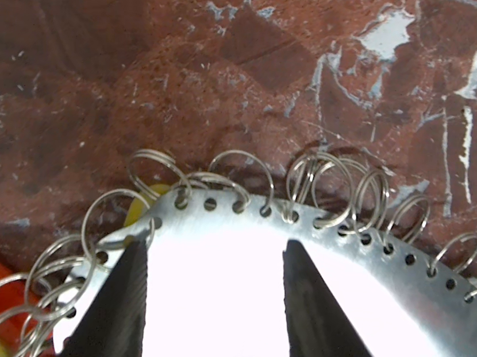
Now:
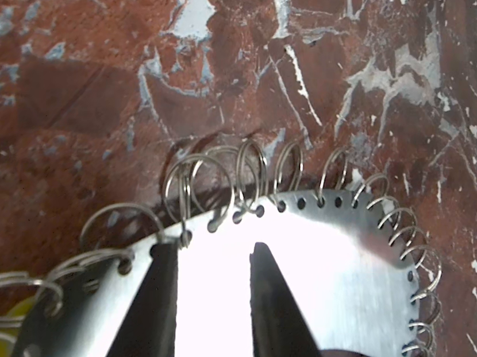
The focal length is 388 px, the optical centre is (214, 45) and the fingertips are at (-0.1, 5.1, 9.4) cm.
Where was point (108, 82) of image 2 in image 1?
[292, 54]
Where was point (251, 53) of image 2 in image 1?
[426, 95]
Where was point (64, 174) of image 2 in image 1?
[232, 104]
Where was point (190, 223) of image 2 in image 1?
[300, 207]
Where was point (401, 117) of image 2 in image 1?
out of view
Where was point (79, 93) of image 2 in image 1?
[268, 51]
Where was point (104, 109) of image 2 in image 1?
[280, 73]
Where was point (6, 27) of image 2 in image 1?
out of view
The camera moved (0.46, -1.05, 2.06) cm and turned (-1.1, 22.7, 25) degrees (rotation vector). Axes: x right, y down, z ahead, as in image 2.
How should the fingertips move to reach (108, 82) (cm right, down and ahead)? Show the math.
Same point in image 1: (292, 54)
Lens distortion: small
Without the rotation = (292, 54) rotated by (1.1, -22.7, -25) degrees = (136, 46)
Shift in y = 46 - 82 = -36 px
Pixels from centre = 46 - 45 = 1 px
Depth = (focal length * move down - pixels from centre * move ahead) / shift = (388 * (-1.05) - 1 * 2.06) / (-36) = (-407.4 - 2.06) / (-36) = -409.46 / (-36) = 11.4 cm
Right of the camera = (x - centre x) * depth / focal length = (108 - 214) * 11.4 / 388 = -3.1 cm
Down from the camera = (y - centre y) * depth / focal length = (82 - 45) * 11.4 / 388 = 1.1 cm
Offset = (right, down, depth) - fingertips = (-3.1, 1.1, 11.4) - (-0.1, 5.1, 9.4) = (-3.0, -4.0, 2.0) cm
Between the fingers? no
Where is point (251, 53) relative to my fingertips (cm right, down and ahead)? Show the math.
Same point in image 1: (426, 95)
Lens distortion: small, but non-square pixels can throw off triangulation
Depth ≈ 14.6 cm
Right of the camera = (x - centre x) * depth / focal length = (251 - 214) * 14.6 / 388 = 1.4 cm
Down from the camera = (y - centre y) * depth / focal length = (53 - 45) * 14.6 / 388 = 0.3 cm
Offset = (right, down, depth) - fingertips = (1.4, 0.3, 14.6) - (-0.1, 5.1, 9.4) = (1.5, -4.8, 5.2) cm
Between the fingers? no
